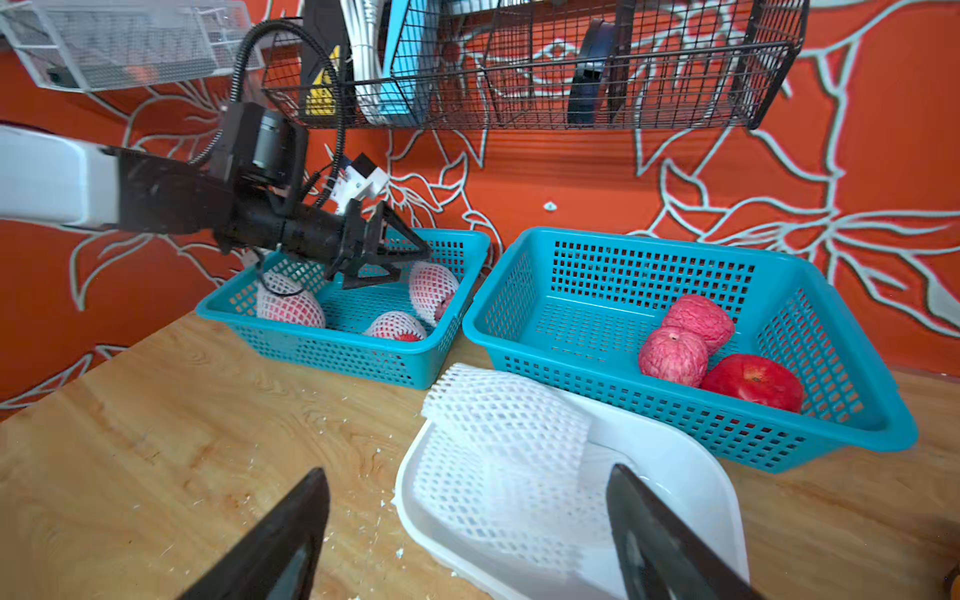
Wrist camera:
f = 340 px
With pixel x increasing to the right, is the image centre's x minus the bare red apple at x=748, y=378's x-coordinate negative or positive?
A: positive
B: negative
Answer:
B
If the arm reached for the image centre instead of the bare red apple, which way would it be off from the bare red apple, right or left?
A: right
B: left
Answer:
B
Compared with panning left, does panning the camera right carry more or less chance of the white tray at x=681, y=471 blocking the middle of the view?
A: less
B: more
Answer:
B
